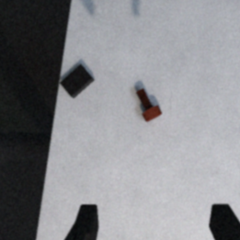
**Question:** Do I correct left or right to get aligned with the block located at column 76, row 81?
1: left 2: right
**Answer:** 1

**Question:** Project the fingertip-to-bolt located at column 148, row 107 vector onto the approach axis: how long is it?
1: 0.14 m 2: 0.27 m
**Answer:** 2

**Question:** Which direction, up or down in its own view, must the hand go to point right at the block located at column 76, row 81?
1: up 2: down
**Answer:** 1

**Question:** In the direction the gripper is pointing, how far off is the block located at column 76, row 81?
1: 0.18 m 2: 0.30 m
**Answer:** 2

